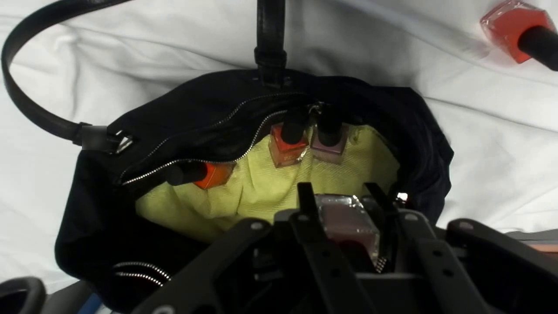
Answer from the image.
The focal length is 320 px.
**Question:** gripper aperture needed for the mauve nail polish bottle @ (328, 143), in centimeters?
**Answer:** About 2.7 cm, judging by the image.

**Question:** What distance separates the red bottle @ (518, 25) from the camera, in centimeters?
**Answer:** I'd estimate 21.8 cm.

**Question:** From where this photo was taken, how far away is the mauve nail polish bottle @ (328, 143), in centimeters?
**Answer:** 24.7 cm from the camera.

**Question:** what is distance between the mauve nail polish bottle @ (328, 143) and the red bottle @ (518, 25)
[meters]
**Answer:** It's about 0.150 m.

